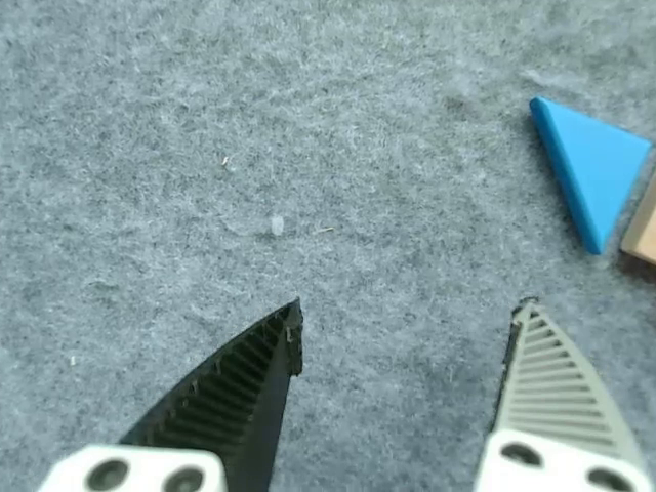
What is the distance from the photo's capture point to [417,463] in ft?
0.479

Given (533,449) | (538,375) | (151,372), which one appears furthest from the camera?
(151,372)

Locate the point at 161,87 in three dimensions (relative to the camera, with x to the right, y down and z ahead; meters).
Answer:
(-0.051, -0.049, 0.144)

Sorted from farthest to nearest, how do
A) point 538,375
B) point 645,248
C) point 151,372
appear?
point 151,372, point 645,248, point 538,375

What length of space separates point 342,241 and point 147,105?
0.244ft

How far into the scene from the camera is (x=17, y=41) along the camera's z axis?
0.147m

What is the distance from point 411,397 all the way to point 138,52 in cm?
13.7

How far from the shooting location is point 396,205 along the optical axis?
0.141 meters

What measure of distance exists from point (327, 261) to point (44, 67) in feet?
0.357

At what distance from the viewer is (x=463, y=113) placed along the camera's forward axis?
0.453 feet

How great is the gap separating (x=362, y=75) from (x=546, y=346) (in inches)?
3.58

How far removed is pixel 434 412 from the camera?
0.474 feet

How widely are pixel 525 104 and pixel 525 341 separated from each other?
73 millimetres

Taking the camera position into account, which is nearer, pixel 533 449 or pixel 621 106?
pixel 533 449

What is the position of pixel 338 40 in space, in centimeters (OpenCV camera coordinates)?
(0.4, -6.2, 13.9)

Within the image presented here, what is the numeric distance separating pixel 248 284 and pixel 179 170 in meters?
0.042

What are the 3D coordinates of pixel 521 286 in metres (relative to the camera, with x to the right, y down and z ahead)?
(0.058, 0.012, 0.140)

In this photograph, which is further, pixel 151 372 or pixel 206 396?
pixel 151 372

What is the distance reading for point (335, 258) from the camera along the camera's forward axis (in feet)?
0.470

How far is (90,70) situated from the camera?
0.479 feet

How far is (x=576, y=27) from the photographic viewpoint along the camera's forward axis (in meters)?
0.134

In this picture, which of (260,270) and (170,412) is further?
(260,270)

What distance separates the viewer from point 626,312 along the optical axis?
138mm
